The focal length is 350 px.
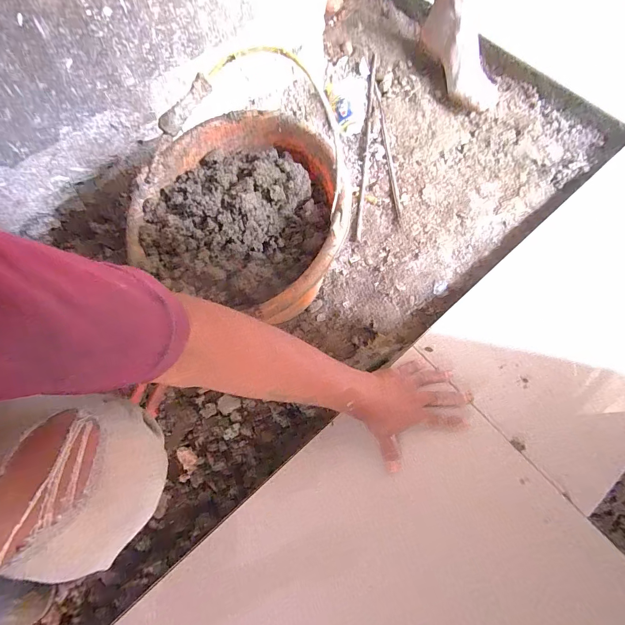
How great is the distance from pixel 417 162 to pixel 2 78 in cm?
63.5

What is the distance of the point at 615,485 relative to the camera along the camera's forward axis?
1.529 feet

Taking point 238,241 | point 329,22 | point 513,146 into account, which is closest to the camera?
point 238,241

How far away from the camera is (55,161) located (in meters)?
0.507

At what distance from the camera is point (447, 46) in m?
0.733

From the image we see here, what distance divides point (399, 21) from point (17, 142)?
2.856 ft

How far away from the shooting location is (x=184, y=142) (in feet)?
1.453

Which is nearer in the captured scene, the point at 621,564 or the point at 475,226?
the point at 621,564

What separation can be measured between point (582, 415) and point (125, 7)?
0.806 meters

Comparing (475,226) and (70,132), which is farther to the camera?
(475,226)

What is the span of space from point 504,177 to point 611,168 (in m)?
0.188

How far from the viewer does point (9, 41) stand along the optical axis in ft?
1.296

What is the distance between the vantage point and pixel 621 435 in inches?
19.03

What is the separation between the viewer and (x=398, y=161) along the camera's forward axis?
2.264 ft

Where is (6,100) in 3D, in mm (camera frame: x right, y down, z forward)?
(-374, -259, 429)

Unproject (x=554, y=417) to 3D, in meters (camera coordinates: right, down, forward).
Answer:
(0.340, 0.148, 0.494)

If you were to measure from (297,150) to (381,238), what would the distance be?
228 millimetres

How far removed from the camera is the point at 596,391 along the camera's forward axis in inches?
19.76

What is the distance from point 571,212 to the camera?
2.006 feet

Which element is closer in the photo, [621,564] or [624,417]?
[621,564]

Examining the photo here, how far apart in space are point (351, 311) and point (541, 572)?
397 millimetres

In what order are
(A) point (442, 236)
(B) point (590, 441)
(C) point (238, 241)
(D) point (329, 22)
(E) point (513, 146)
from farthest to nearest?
(D) point (329, 22)
(E) point (513, 146)
(A) point (442, 236)
(B) point (590, 441)
(C) point (238, 241)

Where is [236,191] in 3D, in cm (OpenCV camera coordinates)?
(-9.0, -14.3, 41.5)
